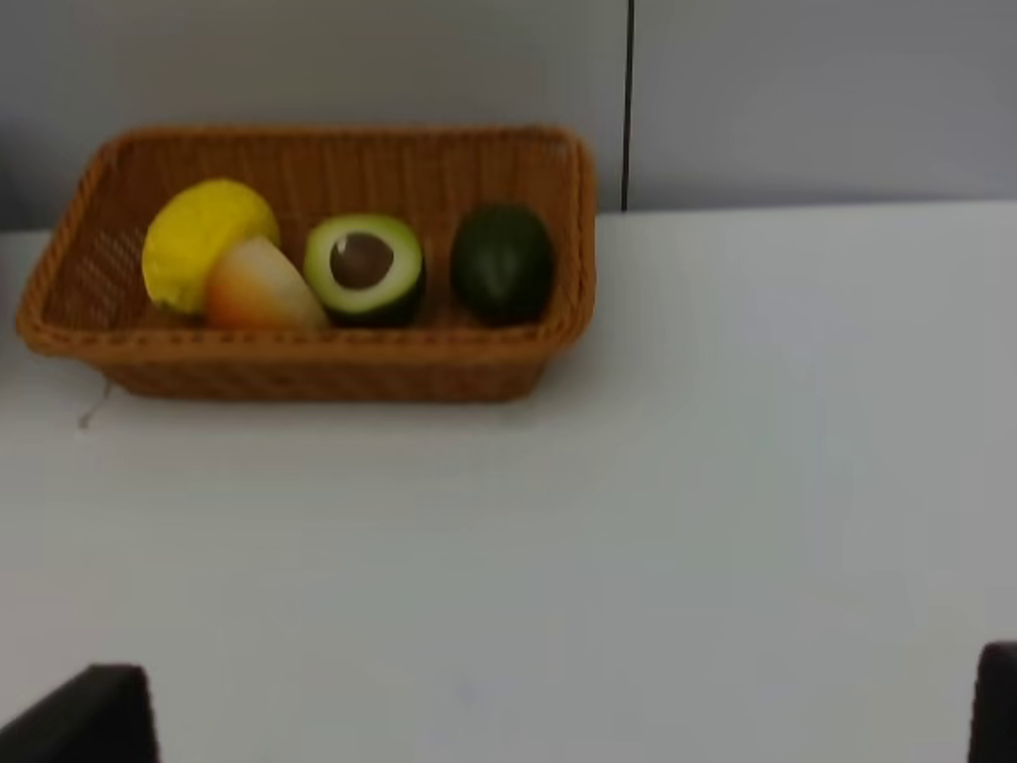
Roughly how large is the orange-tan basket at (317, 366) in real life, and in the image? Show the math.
Actual span ≈ 31.7 cm
Edge pixels: (36, 264), (593, 264)
Apparent span = 593 − 36 = 557 px
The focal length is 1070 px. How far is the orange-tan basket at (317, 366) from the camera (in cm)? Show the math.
Distance from the camera = focal length × actual span / apparent span = 1070 × 31.7 / 557 = 60.9 cm
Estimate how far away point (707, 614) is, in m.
0.514
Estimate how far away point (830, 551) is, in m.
0.537
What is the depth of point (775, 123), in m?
0.721
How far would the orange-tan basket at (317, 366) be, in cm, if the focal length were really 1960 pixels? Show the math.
Distance from the camera = focal length × actual span / apparent span = 1960 × 31.7 / 557 = 111.5 cm
